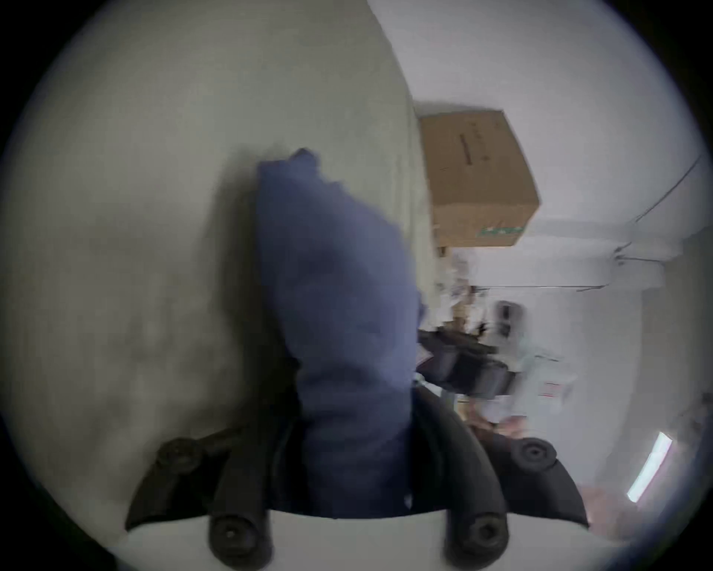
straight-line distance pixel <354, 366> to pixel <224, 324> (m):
0.045
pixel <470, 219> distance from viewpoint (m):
0.850
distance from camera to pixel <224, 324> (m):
0.061
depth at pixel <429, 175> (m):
0.811
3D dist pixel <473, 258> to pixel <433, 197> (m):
0.813
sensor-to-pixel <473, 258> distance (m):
1.386
